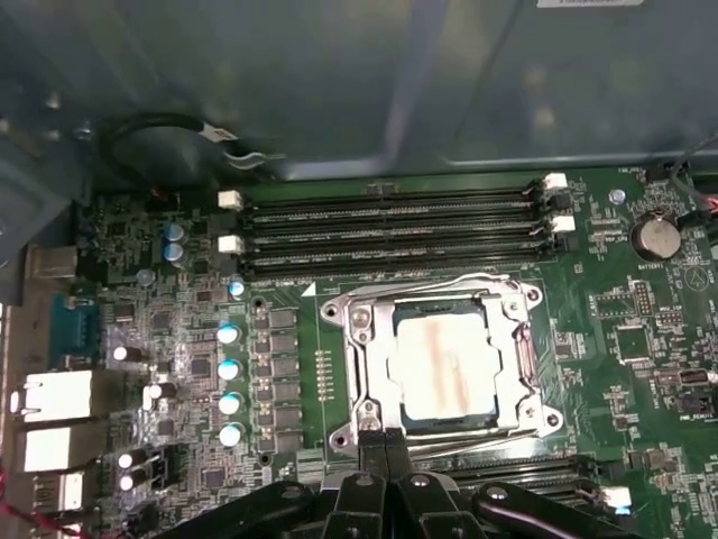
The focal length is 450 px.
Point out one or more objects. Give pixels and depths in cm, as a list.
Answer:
- cpu [443,368]: 19.0 cm
- cover [374,371]: 19.0 cm

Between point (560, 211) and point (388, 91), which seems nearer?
point (388, 91)

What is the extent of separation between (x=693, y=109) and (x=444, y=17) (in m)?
0.129

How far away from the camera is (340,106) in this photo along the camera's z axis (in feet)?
0.530

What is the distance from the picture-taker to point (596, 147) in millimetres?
208

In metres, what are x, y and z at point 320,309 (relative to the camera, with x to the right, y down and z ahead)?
(-0.016, 0.016, 0.200)

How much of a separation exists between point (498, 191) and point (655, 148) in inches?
3.13

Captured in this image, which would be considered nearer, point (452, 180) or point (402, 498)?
point (402, 498)

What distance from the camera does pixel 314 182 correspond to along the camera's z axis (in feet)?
0.700

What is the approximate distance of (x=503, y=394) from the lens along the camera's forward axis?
0.191m

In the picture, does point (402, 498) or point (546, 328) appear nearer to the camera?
point (402, 498)

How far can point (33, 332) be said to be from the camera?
16.9 centimetres

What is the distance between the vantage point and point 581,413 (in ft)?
0.649

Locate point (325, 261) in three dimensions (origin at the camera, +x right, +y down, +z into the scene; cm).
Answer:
(-1.4, -0.6, 20.2)

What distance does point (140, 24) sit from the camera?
11.7 cm

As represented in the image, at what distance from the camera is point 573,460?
0.191 meters

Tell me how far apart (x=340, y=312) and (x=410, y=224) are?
53 mm

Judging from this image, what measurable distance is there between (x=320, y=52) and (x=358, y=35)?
0.013 m
